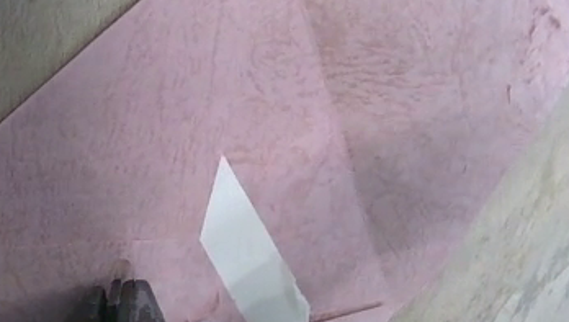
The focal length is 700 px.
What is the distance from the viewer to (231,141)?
15.9cm

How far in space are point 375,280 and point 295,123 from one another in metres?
0.082

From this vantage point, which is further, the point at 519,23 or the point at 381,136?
the point at 519,23

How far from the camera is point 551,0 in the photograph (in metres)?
0.259

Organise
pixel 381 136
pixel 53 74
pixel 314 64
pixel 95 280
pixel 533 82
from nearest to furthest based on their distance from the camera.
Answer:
pixel 53 74
pixel 95 280
pixel 314 64
pixel 381 136
pixel 533 82

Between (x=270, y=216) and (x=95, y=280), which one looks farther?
(x=270, y=216)

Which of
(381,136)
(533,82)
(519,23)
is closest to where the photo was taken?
(381,136)

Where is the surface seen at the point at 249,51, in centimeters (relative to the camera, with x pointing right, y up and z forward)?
(-0.8, 2.4, 15.4)

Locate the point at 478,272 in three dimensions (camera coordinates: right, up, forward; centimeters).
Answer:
(7.8, -4.7, 31.0)

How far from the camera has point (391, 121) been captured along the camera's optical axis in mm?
207

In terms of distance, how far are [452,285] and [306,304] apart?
10.3cm

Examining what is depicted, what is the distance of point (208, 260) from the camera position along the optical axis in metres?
0.168

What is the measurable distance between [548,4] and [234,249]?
0.496ft

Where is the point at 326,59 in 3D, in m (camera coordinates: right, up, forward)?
(0.009, 0.024, 0.175)

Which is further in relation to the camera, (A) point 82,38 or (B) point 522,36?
(B) point 522,36

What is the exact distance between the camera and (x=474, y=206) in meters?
0.274

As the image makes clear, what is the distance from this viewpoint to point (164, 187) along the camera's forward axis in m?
0.148

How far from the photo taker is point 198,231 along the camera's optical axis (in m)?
0.161

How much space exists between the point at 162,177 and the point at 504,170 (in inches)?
6.80

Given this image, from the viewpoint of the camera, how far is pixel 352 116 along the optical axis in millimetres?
192

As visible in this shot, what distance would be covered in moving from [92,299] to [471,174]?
168 mm

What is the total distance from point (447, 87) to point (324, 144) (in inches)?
2.21

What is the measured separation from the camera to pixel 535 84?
276 mm
